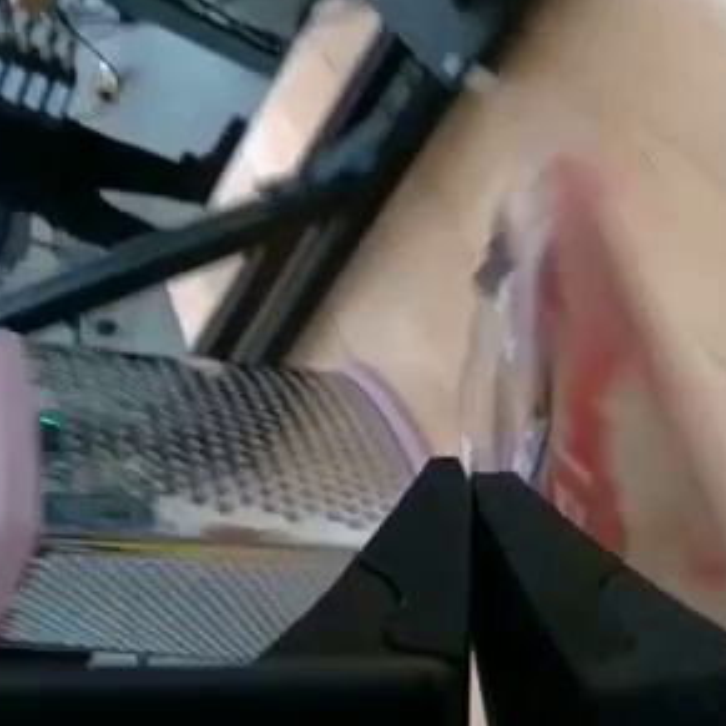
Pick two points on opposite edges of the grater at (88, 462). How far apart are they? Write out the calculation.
Physical span: about 11.7 cm
Opposite edges: (68, 649), (101, 352)
Span in the image = sqrt((101 - 68)^2 + (649 - 352)^2) = 299 px
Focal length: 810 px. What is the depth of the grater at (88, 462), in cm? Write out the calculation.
Distance from the camera = focal length * physical span / span in the image = 810 * 11.7 / 299 = 31.7 cm
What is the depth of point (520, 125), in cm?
38.3
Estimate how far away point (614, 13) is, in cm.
35.1
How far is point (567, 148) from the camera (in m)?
0.36
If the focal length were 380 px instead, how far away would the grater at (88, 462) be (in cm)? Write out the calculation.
Distance from the camera = focal length * physical span / span in the image = 380 * 11.7 / 299 = 14.9 cm
